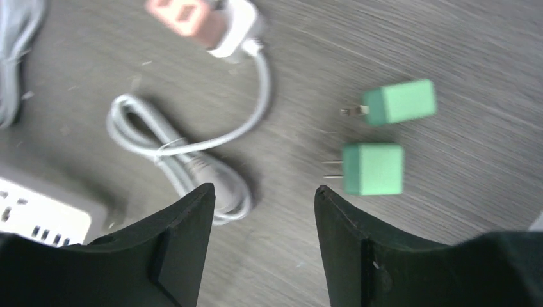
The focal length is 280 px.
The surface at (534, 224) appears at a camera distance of 21.9 centimetres.
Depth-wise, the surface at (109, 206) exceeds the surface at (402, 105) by 13.0 centimetres.
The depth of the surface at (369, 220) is 9.4 centimetres.
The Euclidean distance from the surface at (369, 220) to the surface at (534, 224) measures 22.0 centimetres.
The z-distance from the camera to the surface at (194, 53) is 26.6 centimetres.
